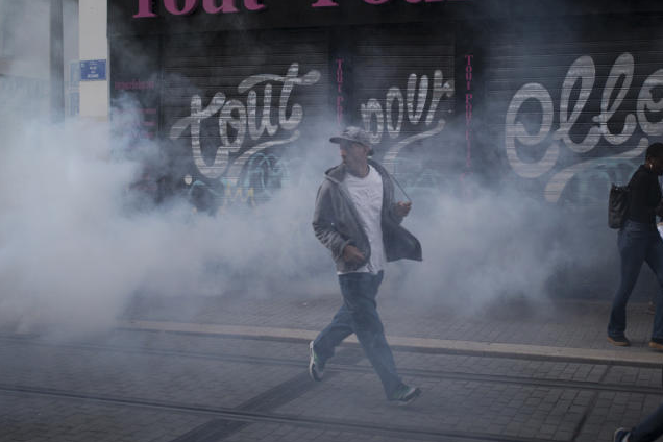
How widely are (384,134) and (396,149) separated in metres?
0.23

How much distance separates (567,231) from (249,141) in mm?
4006

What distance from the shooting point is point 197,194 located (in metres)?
11.3

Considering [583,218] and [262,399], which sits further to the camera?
[583,218]

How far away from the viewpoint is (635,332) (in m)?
7.64

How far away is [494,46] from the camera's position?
9.68m

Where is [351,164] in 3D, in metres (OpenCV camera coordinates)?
(0.13, -0.36, 5.69)

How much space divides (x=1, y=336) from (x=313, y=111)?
446 centimetres

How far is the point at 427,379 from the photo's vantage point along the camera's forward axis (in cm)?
618

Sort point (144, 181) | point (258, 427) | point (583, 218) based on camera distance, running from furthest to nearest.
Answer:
point (144, 181)
point (583, 218)
point (258, 427)

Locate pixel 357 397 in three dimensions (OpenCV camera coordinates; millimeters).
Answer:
(165, 1132, 5748)

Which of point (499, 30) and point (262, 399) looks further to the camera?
point (499, 30)

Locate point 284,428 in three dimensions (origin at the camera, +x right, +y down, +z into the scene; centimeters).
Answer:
(-27, 119, 514)

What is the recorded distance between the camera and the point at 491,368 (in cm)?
649

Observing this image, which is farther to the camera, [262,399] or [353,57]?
[353,57]

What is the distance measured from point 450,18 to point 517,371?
475 centimetres

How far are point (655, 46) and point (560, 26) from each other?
99 cm

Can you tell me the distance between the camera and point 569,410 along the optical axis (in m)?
5.39

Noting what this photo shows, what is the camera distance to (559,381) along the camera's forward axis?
6.09 metres

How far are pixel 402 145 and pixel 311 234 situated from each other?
1.46 m

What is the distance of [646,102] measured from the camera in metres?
9.08

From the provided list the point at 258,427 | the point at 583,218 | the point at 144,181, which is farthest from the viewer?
the point at 144,181

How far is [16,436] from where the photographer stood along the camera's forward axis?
5.05 metres
